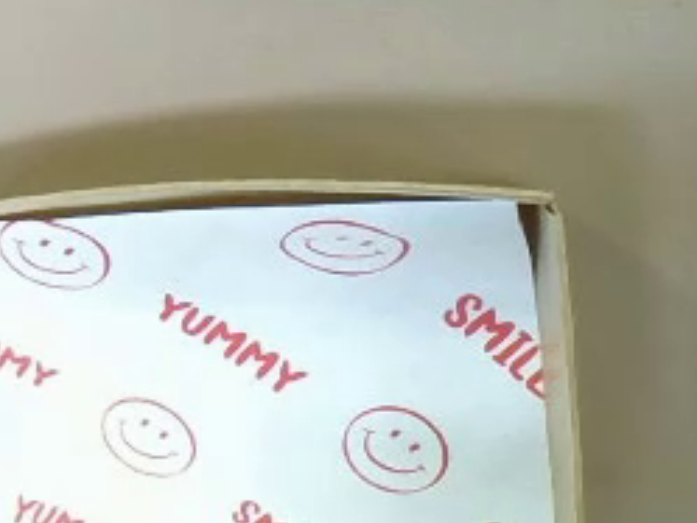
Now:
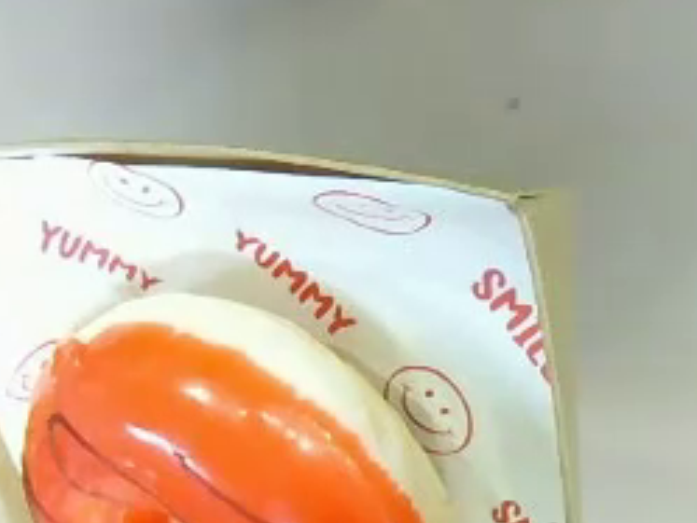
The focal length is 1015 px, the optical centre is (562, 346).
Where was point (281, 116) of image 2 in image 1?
out of view
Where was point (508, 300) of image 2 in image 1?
moved
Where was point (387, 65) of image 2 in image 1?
out of view
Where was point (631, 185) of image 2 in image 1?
out of view
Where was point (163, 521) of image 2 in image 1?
out of view
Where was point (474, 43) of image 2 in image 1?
out of view
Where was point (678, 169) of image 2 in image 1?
out of view
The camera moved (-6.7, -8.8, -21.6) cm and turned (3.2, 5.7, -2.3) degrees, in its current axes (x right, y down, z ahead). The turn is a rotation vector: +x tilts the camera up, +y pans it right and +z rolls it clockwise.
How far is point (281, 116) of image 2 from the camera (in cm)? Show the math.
Same point in image 1: out of view, so can't triangulate
Depth ~ 29.9 cm
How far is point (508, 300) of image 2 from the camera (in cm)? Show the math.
Same point in image 1: it moved, so can't triangulate
Depth ~ 13.6 cm
